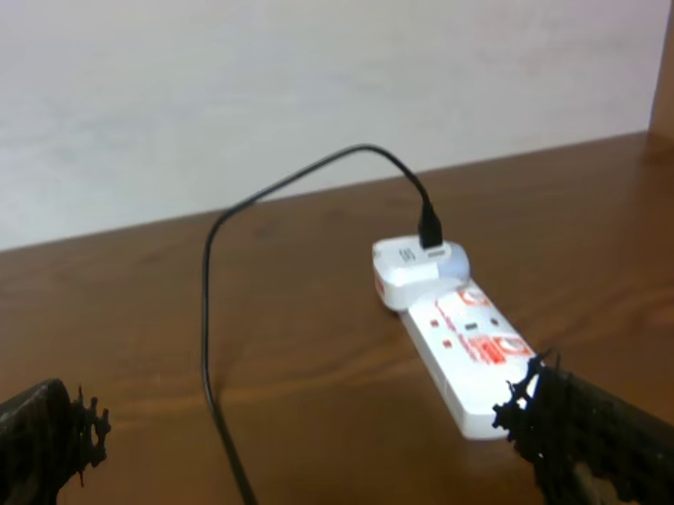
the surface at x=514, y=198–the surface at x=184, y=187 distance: 15.9 inches
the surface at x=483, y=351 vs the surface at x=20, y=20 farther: The surface at x=20, y=20
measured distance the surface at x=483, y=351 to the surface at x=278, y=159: 14.9 inches
